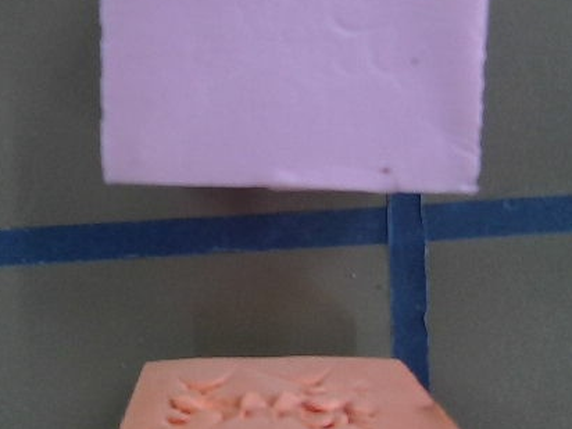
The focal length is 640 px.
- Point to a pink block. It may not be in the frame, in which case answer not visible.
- column 290, row 22
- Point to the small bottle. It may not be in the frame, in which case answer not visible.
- not visible
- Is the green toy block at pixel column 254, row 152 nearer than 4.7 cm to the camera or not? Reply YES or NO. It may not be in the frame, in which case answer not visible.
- not visible
